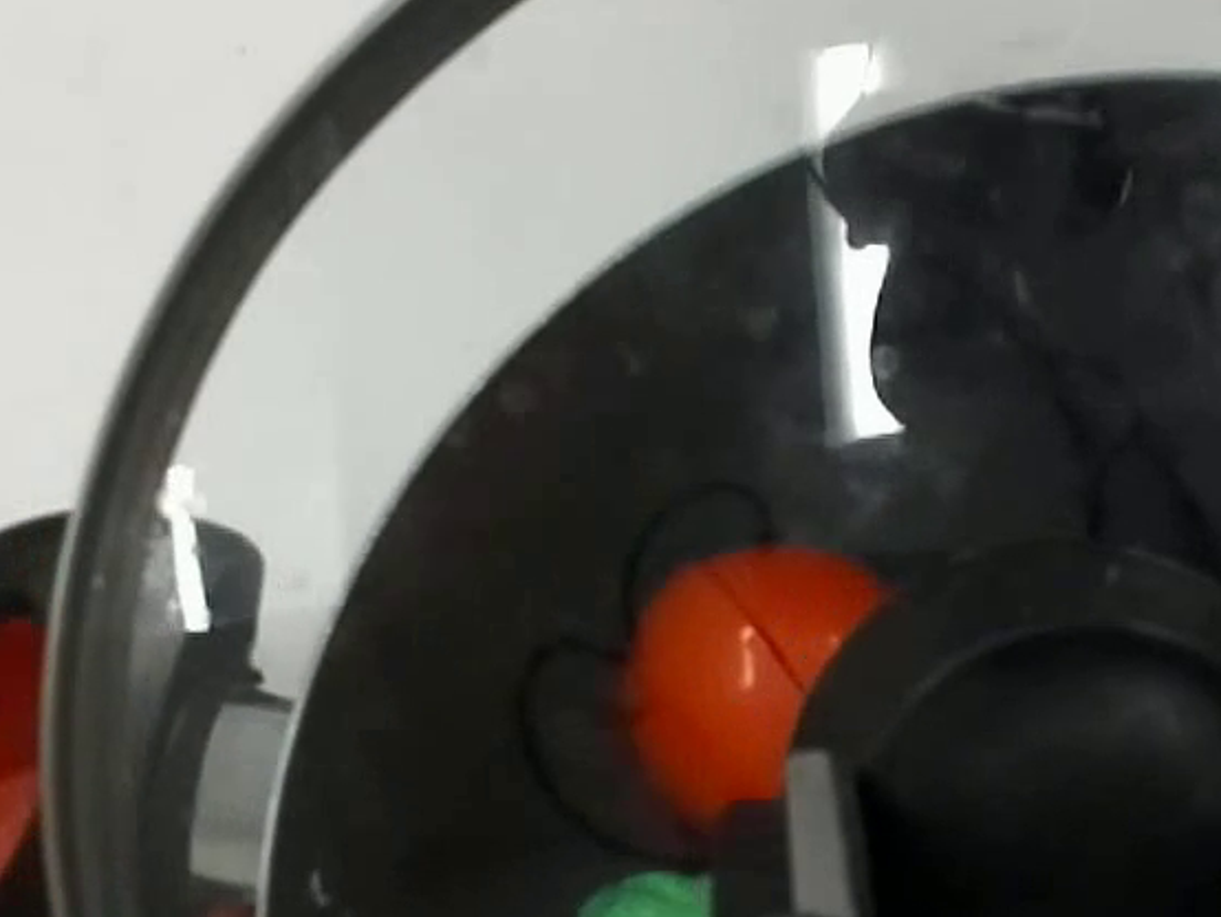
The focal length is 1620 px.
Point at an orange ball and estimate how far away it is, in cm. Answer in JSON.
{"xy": [746, 624], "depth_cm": 21.8}
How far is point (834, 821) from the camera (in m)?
0.147
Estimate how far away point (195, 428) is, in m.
0.224
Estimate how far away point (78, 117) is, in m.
0.380
